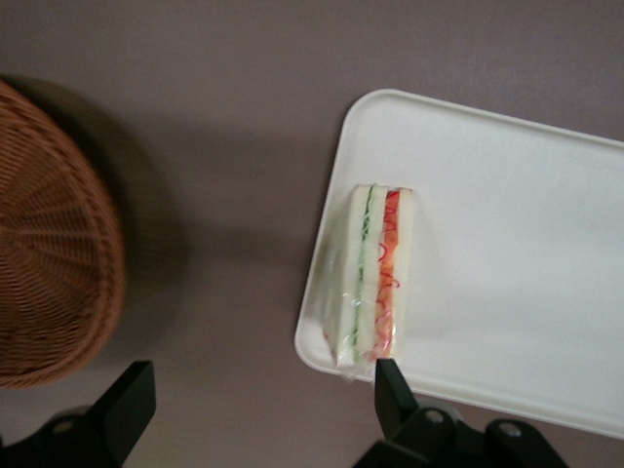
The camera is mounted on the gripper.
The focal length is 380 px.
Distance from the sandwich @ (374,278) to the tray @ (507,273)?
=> 14.2 centimeters
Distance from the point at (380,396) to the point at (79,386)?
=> 41.8 centimeters
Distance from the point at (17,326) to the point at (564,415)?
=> 56.0 centimeters
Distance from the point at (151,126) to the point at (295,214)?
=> 14.4 centimeters
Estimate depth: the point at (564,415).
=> 38.0 centimeters
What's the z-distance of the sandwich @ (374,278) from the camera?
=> 27.7 centimeters
